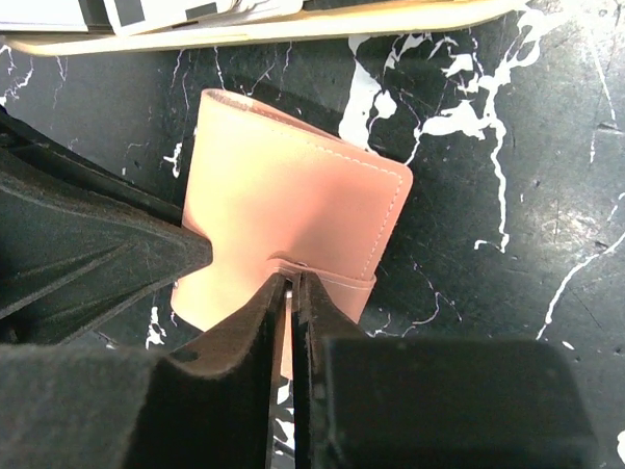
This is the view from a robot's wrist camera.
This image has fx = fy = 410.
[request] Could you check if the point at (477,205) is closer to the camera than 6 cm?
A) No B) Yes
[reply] A)
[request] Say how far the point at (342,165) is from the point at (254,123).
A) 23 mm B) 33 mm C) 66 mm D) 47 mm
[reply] B)
